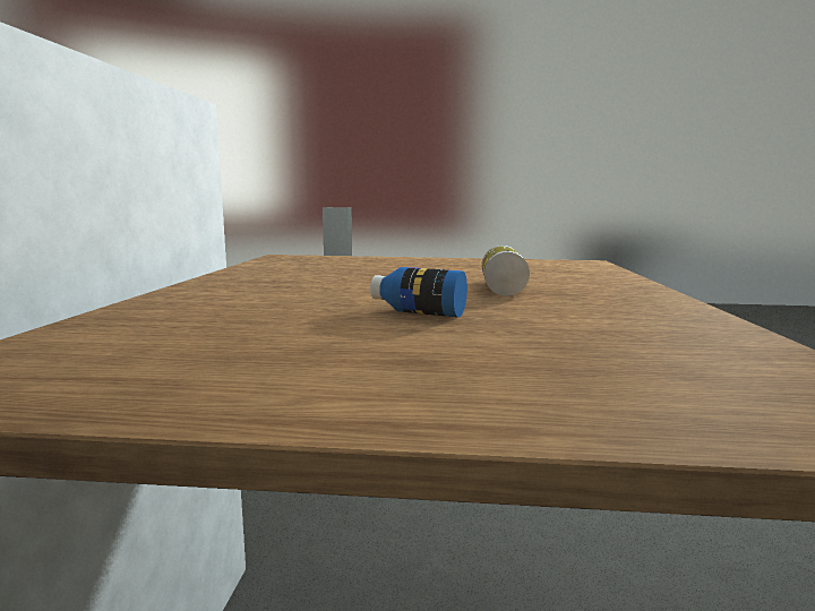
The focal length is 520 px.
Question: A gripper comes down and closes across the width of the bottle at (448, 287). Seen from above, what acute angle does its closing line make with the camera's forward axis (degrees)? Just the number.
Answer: 22

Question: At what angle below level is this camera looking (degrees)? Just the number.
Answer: 12

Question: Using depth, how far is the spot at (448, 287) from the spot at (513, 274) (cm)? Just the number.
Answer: 18.8

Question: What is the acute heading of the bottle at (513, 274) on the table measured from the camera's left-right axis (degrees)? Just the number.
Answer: 85

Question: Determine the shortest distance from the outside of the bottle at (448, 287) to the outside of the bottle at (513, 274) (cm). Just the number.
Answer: 11.8

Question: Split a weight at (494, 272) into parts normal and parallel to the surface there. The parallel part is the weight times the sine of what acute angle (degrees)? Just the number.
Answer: 90

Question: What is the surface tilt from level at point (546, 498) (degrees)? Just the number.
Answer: 90

